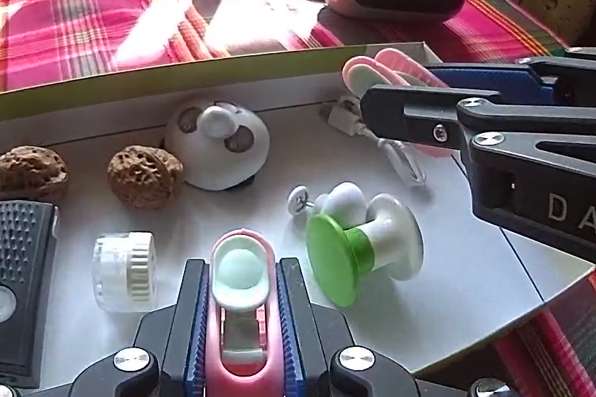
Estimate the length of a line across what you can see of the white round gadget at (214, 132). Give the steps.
Physical span ≈ 3.7 cm
Endpoints: (203, 102), (235, 187)
Span in the image = √((235 - 203)² + (187 - 102)²) = 91 px
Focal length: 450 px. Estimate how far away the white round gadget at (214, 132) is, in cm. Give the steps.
Distance from the camera = focal length · physical span / span in the image = 450 · 3.7 / 91 = 18.3 cm
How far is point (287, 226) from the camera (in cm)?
17.9
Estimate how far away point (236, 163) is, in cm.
18.2
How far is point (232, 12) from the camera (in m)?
0.293
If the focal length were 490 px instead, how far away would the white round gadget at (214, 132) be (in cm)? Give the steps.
Distance from the camera = focal length · physical span / span in the image = 490 · 3.7 / 91 = 19.9 cm
